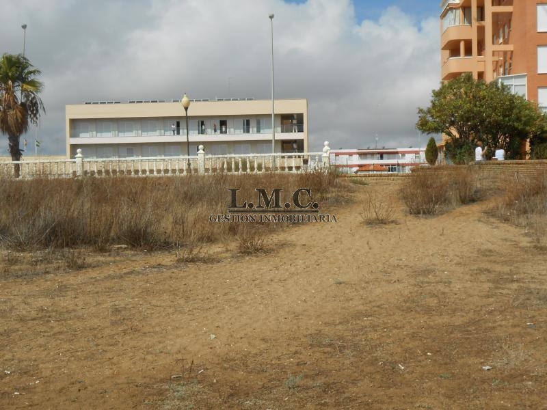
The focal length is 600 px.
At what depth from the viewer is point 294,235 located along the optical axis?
13234mm

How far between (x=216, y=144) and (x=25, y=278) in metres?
51.8

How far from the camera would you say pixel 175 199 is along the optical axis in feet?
47.9

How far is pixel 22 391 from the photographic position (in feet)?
16.6

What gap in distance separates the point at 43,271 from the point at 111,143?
175 feet

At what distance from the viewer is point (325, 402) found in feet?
15.2

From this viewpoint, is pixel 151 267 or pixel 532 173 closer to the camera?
pixel 151 267

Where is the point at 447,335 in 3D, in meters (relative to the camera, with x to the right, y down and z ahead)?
(1.79, 1.35, 6.20)

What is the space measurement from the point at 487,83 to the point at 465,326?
937 inches

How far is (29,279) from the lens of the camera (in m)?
9.05

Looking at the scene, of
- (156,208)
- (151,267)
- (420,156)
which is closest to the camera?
(151,267)

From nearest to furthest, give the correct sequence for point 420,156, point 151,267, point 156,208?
point 151,267 → point 156,208 → point 420,156

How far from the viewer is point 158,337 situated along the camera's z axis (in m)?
6.47

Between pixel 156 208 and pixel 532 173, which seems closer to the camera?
pixel 156 208

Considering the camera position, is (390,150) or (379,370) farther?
(390,150)

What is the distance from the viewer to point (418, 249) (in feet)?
37.0

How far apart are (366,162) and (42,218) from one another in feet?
213

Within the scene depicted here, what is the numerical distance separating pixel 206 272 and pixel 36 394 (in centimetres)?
471

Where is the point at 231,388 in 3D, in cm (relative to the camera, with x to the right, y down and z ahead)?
(-35, 154, 505)

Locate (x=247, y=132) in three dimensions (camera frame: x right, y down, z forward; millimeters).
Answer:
(-2632, -7212, 60156)

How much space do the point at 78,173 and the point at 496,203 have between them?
43.7ft

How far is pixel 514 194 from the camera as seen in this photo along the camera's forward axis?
14289 mm

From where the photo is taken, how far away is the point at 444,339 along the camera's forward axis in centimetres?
609
